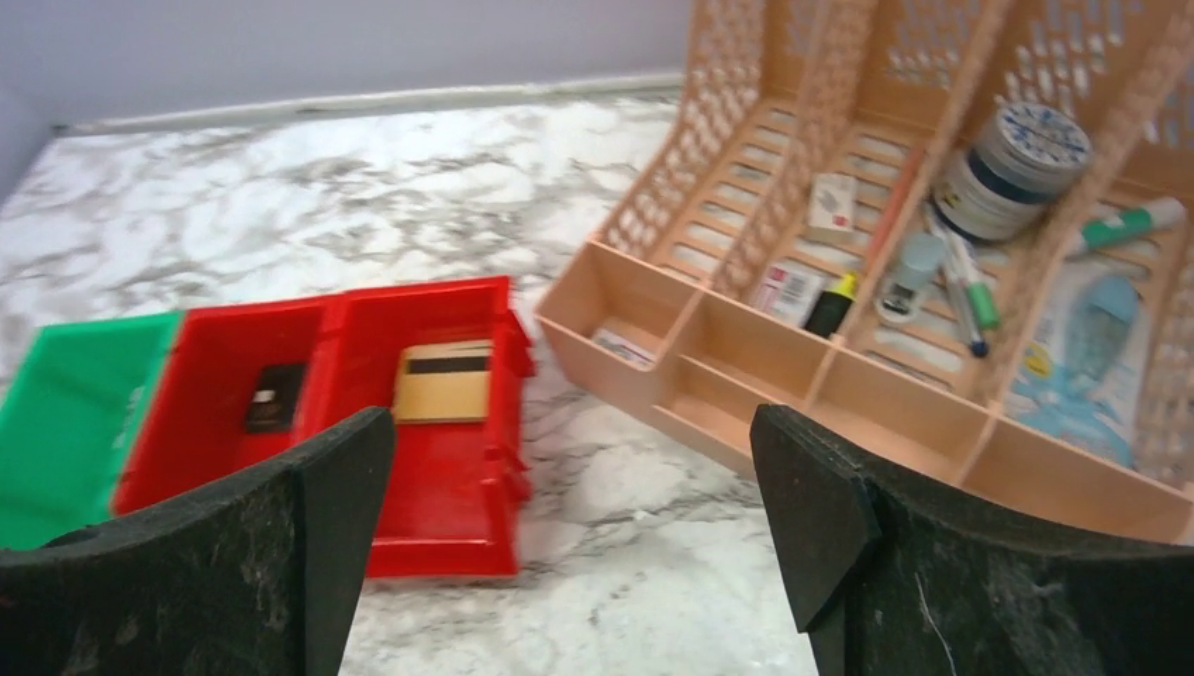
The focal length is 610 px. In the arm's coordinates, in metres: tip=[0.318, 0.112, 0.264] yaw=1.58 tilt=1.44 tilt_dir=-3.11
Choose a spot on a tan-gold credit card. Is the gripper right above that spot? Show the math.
Tan-gold credit card: pixel (441, 386)
Going straight down, the gripper lands at: (663, 595)
Error right in the picture ≈ -0.149 m
Error up in the picture ≈ 0.144 m
Picture right, in the arm's axes = (cos(yaw), sin(yaw)) = (cos(1.58), sin(1.58)) = (-0.009, 1.000)
Picture up, in the arm's axes = (-sin(yaw), cos(yaw)) = (-1.000, -0.009)
Move = error right × picture right + error up × picture up = -0.149 × (-0.009, 1.000) + 0.144 × (-1.000, -0.009) = (-0.143, -0.150) m
Target = tip + move = (0.318, 0.112) + (-0.143, -0.150) = (0.175, -0.038) m
Length of the move = √((-0.143)² + (-0.150)²) = 0.207 m
Lined up (within 0.02 m)? 0.207 ≥ 0.02, so no
